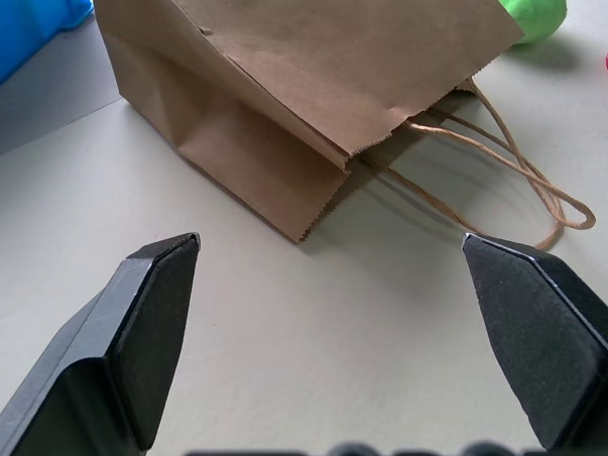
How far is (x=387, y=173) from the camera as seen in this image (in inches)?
9.05

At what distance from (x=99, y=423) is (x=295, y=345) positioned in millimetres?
105

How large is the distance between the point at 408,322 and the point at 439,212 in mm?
70

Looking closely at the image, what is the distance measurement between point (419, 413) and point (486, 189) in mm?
135

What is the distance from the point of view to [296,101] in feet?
0.544

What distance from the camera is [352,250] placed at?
0.628ft

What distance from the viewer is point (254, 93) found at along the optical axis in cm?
16.6

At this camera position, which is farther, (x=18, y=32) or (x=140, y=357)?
(x=18, y=32)

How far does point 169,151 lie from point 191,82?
0.044 m

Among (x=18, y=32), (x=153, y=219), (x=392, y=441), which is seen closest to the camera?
(x=392, y=441)

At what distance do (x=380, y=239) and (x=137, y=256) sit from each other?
0.450 feet

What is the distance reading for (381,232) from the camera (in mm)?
200

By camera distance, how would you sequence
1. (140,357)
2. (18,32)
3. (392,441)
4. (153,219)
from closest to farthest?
(140,357)
(392,441)
(153,219)
(18,32)

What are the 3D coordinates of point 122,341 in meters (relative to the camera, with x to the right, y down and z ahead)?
(-0.028, 0.018, 0.062)

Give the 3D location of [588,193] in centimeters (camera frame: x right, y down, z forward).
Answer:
(16.4, -2.0, 22.8)

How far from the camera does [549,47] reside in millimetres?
328

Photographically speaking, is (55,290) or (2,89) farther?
(2,89)

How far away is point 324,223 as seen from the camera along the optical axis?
20.1 cm

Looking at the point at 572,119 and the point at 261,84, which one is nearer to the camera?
the point at 261,84

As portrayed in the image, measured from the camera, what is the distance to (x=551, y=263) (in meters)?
0.075

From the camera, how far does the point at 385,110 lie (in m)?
0.191

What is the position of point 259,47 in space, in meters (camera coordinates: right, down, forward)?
(-0.020, -0.080, 0.175)

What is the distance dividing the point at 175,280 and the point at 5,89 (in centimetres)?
24.0
